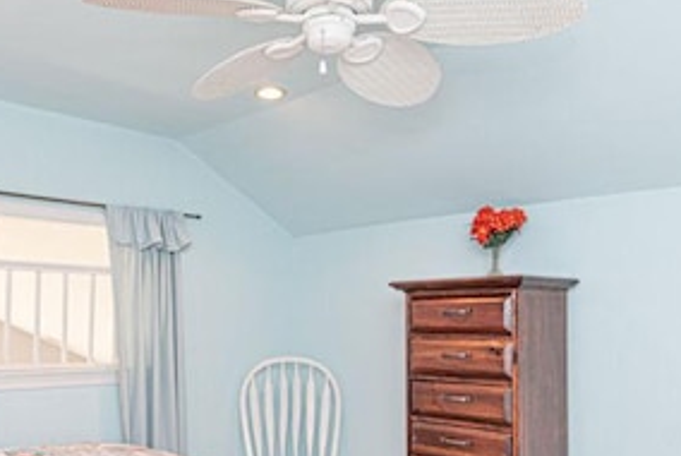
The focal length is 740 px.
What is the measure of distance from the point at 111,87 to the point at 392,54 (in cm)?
186

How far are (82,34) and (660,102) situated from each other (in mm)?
2226

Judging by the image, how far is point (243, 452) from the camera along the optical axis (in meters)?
4.41

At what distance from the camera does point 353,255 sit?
4.51 m

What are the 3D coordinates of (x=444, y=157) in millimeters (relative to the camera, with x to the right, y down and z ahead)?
(497, -326, 3703)

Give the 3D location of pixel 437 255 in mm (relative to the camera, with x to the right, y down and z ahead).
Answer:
(523, 165, 4094)

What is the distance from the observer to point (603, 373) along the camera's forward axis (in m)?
3.34

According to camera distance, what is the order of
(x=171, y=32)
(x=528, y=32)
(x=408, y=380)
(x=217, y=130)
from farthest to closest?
(x=217, y=130) → (x=408, y=380) → (x=171, y=32) → (x=528, y=32)

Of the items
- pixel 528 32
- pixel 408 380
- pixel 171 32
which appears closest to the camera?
pixel 528 32

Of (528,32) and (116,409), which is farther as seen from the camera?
(116,409)

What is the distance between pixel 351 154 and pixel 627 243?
4.68ft

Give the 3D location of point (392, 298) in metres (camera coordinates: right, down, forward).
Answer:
(0.29, 0.42, 4.28)

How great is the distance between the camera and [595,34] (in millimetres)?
2805

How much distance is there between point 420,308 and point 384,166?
852 millimetres

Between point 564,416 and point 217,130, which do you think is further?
point 217,130

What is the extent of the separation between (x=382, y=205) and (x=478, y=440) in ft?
5.08

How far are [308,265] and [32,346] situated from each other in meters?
1.79

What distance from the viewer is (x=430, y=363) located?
11.1ft

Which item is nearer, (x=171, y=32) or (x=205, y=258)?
(x=171, y=32)

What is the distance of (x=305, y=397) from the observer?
450 cm

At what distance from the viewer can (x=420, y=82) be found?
7.47 ft

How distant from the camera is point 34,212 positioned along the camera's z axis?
147 inches

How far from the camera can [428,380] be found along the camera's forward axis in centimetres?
339
